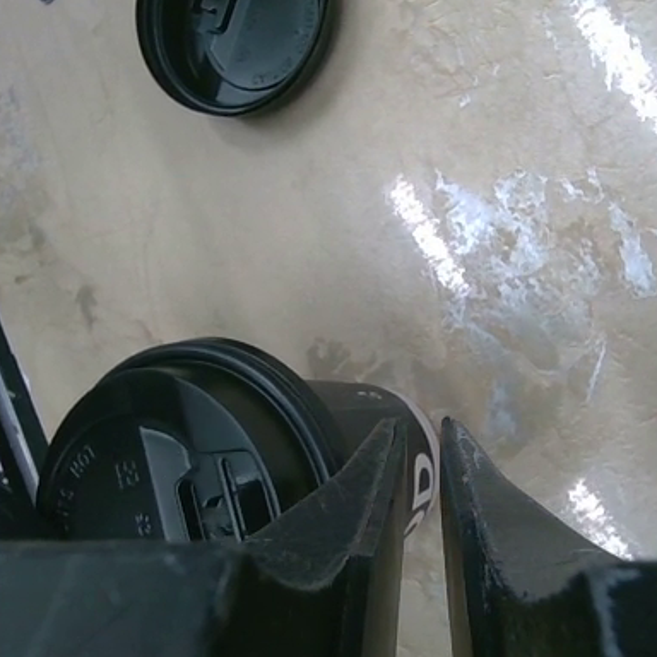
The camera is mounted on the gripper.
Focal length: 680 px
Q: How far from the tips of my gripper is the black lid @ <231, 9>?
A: 0.233 metres.
